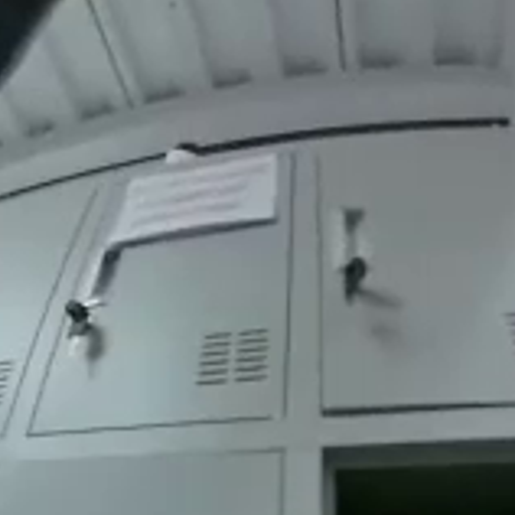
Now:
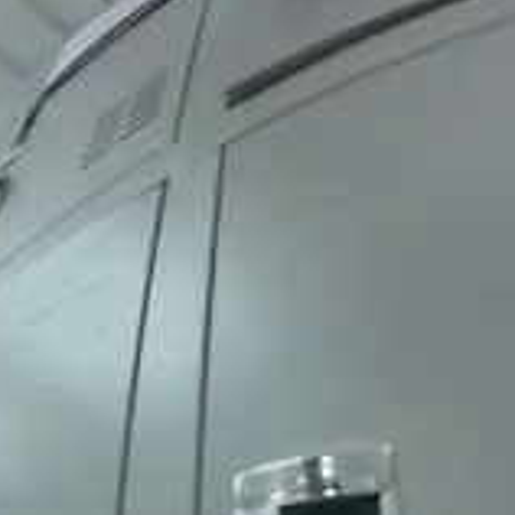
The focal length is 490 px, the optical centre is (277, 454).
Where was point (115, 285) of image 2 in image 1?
[256, 511]
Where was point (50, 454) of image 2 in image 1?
out of view
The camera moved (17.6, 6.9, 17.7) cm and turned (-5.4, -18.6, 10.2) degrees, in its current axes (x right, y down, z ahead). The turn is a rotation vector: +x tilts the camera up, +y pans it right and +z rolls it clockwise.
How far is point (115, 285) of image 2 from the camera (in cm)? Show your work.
In image 1: (256, 511)
Lens distortion: too large to triangulate
Depth by eye ≈ 18.9 cm
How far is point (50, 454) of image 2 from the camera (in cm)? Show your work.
In image 1: out of view, so can't triangulate
Depth by eye ≈ 17.5 cm
